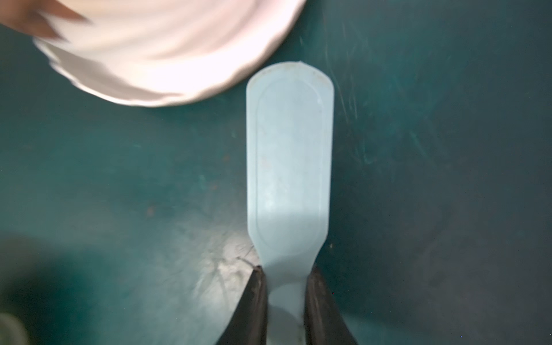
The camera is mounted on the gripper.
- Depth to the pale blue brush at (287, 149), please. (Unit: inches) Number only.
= 3.1
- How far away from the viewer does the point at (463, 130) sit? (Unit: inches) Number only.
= 4.7
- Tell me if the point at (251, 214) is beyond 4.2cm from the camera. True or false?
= True
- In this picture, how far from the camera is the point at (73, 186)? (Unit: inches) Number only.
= 6.1
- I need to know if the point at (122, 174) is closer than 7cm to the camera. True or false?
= False
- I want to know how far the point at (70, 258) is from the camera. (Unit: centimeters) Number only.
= 15.1
